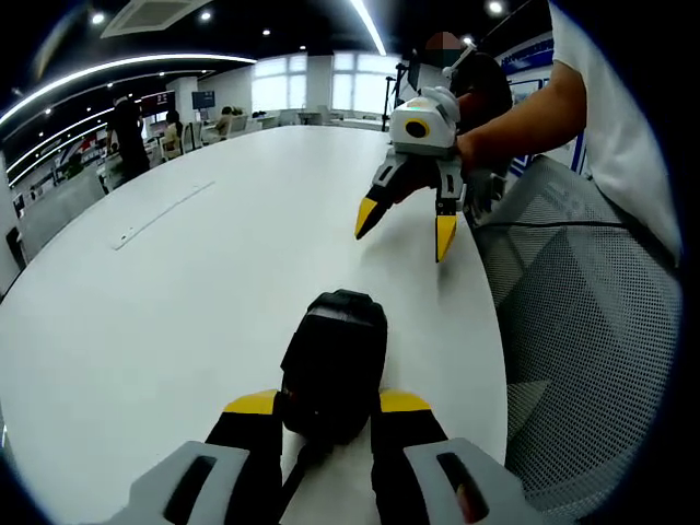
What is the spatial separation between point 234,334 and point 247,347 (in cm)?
1.9

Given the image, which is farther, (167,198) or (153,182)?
(153,182)

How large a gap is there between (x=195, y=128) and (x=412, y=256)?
3.488m

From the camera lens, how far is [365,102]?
4.296m

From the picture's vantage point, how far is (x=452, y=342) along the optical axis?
191 millimetres

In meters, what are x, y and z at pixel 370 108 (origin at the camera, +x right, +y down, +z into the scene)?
(0.732, -3.912, 4.368)

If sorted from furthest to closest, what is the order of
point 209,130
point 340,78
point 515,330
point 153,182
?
point 340,78, point 209,130, point 153,182, point 515,330

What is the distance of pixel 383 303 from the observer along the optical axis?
0.734 feet

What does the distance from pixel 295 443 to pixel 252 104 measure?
6850 millimetres

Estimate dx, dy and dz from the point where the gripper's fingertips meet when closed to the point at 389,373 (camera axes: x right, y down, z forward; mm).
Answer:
(37, 18, 53)

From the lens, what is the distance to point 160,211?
0.364 metres

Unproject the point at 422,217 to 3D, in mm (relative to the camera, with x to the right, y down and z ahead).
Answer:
(147, -103, 379)

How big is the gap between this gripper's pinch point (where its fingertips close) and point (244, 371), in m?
0.091

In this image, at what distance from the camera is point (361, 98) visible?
4.271m

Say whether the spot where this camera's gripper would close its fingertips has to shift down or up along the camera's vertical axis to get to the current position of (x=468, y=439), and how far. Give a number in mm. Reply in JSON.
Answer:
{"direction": "down", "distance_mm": 65}

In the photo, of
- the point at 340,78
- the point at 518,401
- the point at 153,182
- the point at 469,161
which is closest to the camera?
the point at 518,401

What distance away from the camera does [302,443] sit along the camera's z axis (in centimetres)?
12.6

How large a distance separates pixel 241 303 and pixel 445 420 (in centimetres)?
20.8

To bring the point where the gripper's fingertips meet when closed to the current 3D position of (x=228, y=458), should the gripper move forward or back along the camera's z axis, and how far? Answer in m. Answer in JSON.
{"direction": "back", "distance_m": 0.068}

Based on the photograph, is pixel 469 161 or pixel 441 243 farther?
pixel 469 161

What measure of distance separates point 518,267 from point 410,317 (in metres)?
0.183

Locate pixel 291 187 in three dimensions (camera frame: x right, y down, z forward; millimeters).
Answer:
(-96, -179, 439)

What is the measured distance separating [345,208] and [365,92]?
5.662m

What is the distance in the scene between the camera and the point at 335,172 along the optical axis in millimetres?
532

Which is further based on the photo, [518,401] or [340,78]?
[340,78]

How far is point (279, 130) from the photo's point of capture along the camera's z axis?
126.9cm

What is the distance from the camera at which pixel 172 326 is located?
181 mm
